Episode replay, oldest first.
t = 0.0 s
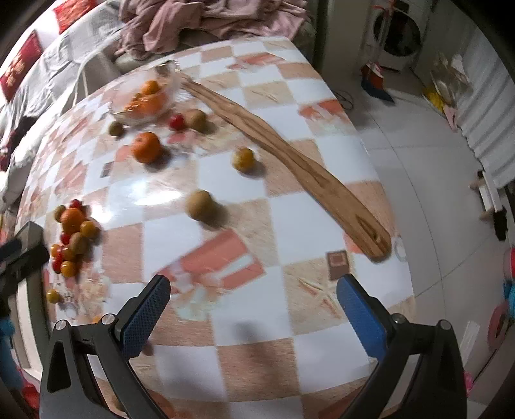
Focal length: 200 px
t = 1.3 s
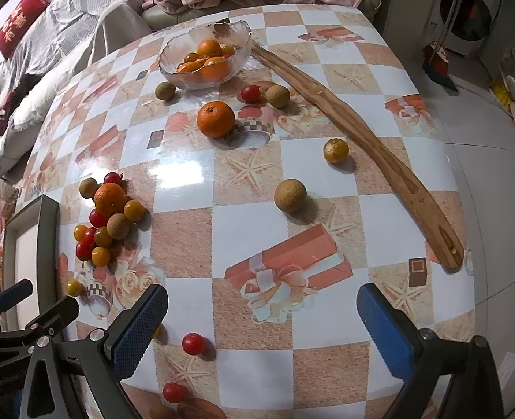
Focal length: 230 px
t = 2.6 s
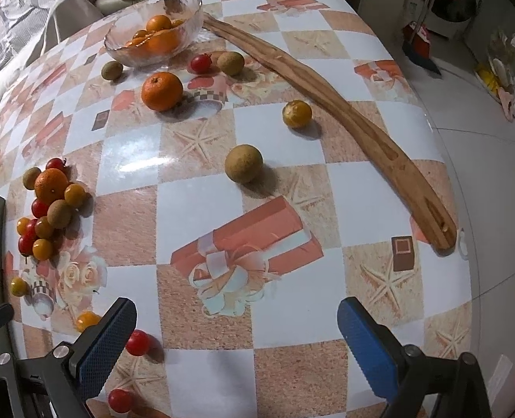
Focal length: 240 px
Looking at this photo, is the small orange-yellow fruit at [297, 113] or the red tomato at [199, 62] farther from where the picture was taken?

The red tomato.

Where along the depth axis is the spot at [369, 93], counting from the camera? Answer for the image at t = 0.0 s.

101.1 cm.

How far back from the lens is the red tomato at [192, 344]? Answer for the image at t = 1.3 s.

15.4 cm.

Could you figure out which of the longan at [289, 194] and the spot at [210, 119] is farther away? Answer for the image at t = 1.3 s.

The spot at [210, 119].

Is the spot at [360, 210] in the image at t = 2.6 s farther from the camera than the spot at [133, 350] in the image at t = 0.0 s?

Yes.

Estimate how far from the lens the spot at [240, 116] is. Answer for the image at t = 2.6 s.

19.3 cm.

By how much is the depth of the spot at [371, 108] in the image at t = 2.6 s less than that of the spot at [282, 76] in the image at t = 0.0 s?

5.9 cm.

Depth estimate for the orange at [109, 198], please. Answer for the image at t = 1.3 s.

19.4 cm.

